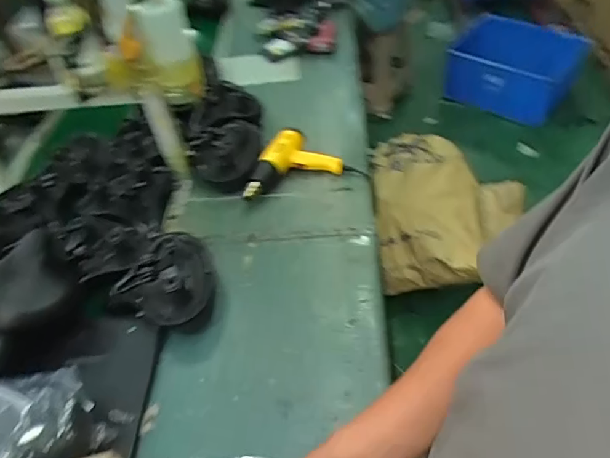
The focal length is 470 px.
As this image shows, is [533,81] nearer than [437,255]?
No

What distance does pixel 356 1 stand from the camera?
2037 mm

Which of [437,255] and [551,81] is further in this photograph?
[551,81]

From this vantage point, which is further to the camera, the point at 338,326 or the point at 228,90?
the point at 228,90

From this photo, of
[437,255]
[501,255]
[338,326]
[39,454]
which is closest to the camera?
[501,255]

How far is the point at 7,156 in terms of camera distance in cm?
149.4

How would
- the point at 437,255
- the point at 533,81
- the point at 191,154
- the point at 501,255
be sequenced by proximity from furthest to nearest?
the point at 533,81
the point at 437,255
the point at 191,154
the point at 501,255

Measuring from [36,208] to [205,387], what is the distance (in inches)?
29.28

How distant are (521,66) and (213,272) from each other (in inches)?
80.03

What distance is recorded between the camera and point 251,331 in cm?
97.0

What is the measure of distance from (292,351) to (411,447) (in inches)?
19.88

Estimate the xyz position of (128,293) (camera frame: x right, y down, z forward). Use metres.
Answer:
(-0.382, 0.139, 1.020)

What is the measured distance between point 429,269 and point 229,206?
77.7 cm

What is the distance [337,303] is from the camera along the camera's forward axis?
1.014 meters

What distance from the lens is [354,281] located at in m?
1.065

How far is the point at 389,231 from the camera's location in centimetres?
166.7

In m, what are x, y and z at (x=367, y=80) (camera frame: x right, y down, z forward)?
(0.329, -0.779, 2.471)

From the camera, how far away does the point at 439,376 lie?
45.9 centimetres

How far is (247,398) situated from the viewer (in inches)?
34.59

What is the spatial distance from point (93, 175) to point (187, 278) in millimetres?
548

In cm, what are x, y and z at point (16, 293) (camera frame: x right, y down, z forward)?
(-55.2, 12.4, 90.2)

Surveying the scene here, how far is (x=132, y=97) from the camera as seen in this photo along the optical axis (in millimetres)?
1077

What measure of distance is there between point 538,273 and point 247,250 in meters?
0.883
